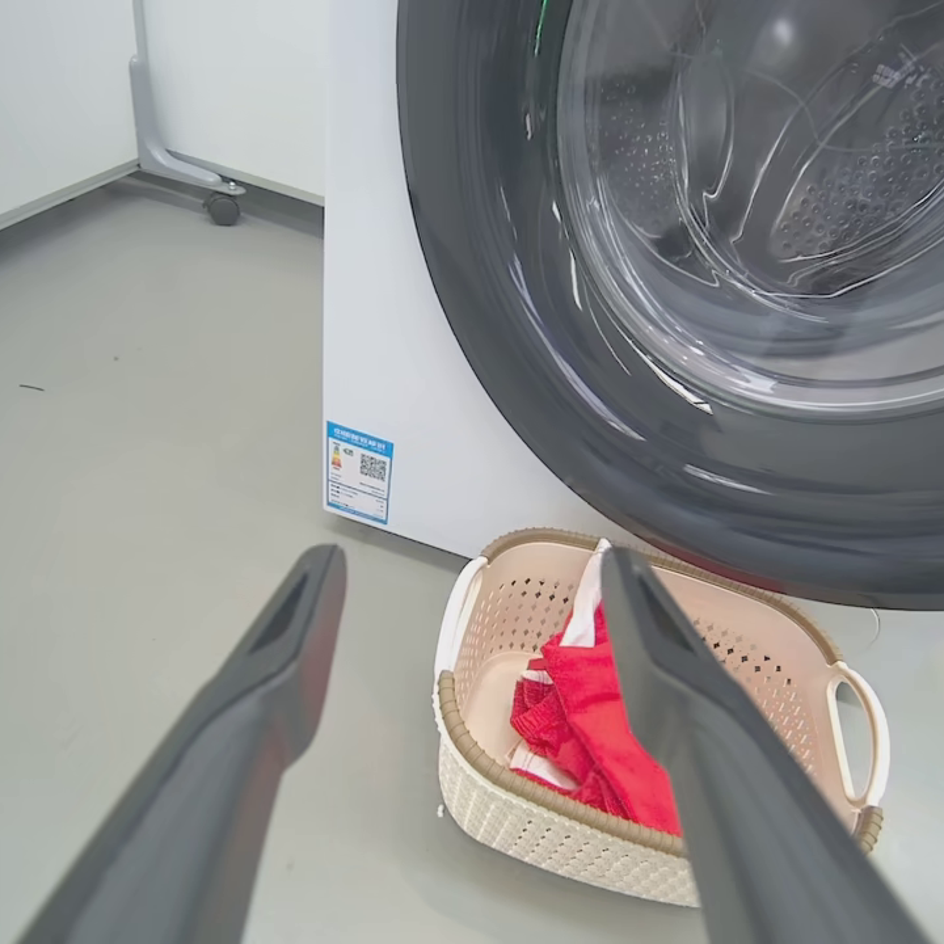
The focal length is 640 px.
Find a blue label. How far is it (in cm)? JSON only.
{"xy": [355, 473], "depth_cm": 59.2}
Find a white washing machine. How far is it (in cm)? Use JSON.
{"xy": [392, 329], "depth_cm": 47.9}
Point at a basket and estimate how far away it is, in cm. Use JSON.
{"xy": [536, 814], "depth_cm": 35.2}
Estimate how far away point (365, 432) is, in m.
0.558
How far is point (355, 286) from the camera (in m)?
0.464
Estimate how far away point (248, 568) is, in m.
0.569
